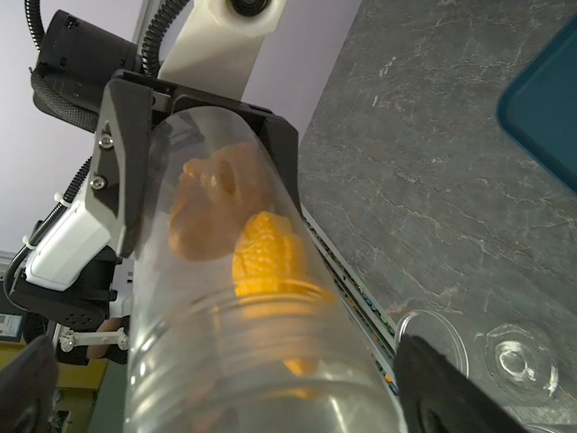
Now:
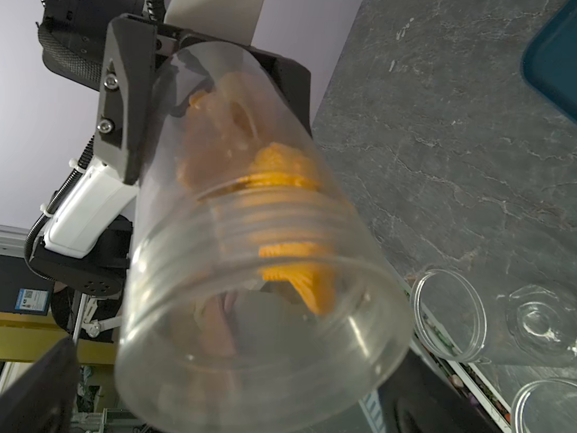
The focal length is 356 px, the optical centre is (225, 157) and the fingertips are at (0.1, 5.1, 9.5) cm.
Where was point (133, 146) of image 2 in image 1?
[130, 220]
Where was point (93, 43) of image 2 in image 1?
[86, 89]
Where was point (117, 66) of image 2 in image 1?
[112, 128]
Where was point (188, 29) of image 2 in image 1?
[182, 86]
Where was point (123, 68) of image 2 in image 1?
[119, 130]
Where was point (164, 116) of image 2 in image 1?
[160, 180]
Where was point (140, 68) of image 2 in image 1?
[136, 132]
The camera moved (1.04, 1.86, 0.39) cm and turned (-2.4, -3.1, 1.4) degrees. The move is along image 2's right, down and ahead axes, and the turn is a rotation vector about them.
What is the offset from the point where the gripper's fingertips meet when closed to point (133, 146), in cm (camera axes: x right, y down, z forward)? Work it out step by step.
In image 1: (130, 220)
Lens distortion: small, but non-square pixels can throw off triangulation
Depth ~ 12.7 cm
Right of the camera = (x - centre x) * depth / focal length = (133 - 225) * 12.7 / 356 = -3.3 cm
Down from the camera = (y - centre y) * depth / focal length = (146 - 157) * 12.7 / 356 = -0.4 cm
Offset = (right, down, depth) - fingertips = (-3.3, -0.4, 12.7) - (0.1, 5.1, 9.5) = (-3.4, -5.5, 3.2) cm
Would the fingertips close on that exact spot? no
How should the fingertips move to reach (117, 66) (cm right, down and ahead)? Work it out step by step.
In image 1: (112, 128)
Lens distortion: small, but non-square pixels can throw off triangulation
Depth ~ 15.0 cm
Right of the camera ~ -4.6 cm
Down from the camera ~ -3.5 cm
Offset = (right, down, depth) - fingertips = (-4.6, -3.5, 15.0) - (0.1, 5.1, 9.5) = (-4.7, -8.6, 5.5) cm
Would the fingertips close on that exact spot? no
